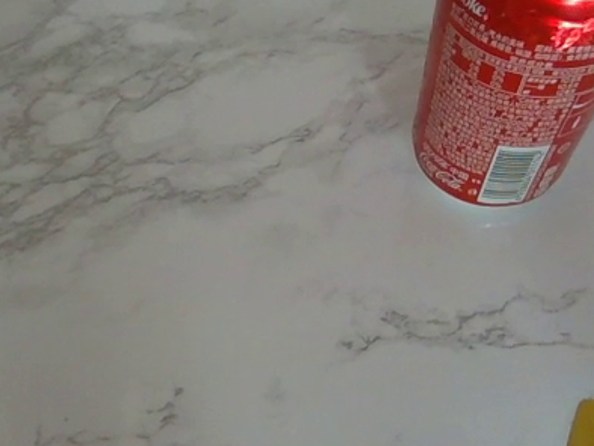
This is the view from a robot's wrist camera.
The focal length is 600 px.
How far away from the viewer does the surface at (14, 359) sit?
~23.4 cm
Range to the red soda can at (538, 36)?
~17.3 cm
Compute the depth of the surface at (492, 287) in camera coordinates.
~24.2 cm
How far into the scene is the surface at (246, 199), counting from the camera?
~26.8 cm
